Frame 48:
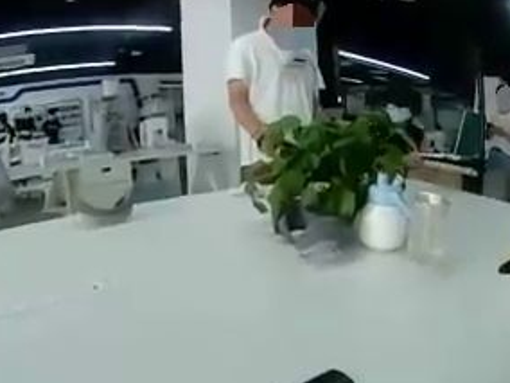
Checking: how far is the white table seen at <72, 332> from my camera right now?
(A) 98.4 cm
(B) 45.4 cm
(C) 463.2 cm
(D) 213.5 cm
B
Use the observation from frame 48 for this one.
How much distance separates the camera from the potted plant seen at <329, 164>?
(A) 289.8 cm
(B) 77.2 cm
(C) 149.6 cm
B
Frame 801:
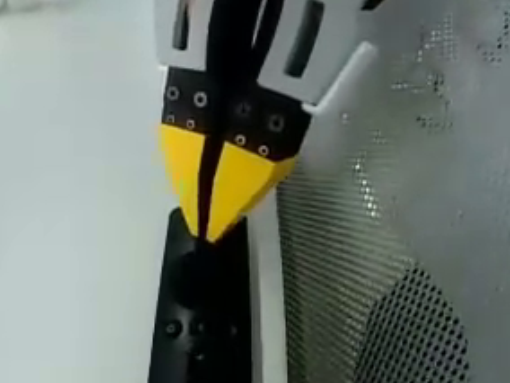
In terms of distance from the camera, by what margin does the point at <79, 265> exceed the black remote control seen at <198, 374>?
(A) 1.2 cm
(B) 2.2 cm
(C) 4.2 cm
C
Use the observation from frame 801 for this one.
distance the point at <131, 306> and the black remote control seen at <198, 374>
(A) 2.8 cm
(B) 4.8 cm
B
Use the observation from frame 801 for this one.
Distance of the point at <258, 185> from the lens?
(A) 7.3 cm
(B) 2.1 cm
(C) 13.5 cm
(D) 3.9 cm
C
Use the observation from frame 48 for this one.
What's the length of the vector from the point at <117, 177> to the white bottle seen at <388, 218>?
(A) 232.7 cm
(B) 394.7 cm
A
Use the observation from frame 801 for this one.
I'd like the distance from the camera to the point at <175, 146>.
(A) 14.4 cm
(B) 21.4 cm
A
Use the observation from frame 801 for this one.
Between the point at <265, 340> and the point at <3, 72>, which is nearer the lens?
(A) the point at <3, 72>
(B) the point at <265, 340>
B
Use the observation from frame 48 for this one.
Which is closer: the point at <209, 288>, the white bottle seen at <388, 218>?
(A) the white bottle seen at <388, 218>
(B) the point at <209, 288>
B
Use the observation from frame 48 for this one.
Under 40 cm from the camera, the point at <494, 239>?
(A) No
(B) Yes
A
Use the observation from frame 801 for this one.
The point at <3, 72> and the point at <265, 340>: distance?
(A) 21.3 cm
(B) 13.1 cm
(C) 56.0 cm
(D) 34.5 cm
D
